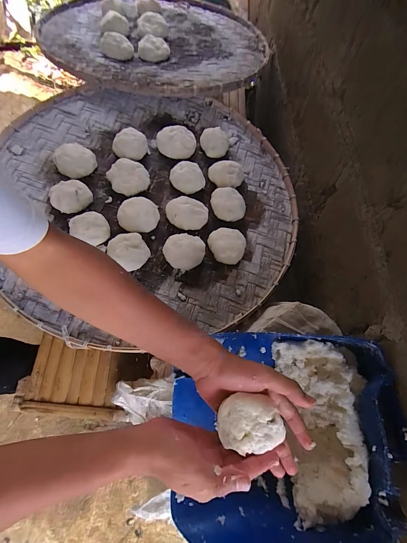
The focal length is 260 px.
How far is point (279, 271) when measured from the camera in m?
0.604

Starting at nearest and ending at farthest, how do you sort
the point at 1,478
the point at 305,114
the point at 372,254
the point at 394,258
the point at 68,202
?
the point at 1,478, the point at 394,258, the point at 372,254, the point at 68,202, the point at 305,114

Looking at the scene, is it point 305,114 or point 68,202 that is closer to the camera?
point 68,202

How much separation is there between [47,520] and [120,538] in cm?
25.9

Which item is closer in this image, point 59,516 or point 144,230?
point 144,230

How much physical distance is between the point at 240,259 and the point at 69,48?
769mm

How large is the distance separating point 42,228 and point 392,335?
0.500 meters

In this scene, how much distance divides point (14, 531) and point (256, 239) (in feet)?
4.105

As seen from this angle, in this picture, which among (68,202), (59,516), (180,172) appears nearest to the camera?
(68,202)

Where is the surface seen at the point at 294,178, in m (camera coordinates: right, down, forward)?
(0.268, -0.267, 0.797)

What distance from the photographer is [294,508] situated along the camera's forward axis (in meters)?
0.399

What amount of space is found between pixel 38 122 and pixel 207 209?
1.521 feet

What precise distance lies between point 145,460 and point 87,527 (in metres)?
0.947

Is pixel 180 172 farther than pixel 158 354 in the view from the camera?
Yes

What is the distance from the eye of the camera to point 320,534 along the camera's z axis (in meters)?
0.355

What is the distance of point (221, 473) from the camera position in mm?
244

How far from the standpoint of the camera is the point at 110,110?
2.330 feet

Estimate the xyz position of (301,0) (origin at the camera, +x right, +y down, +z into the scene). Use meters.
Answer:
(0.261, -0.716, 0.758)

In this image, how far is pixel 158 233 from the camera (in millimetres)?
588

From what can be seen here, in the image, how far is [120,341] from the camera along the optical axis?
48.7 centimetres

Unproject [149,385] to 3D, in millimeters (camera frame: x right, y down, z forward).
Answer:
(-111, 235, 521)

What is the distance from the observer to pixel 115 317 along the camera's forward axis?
31.7cm

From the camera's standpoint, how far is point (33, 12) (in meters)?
1.602
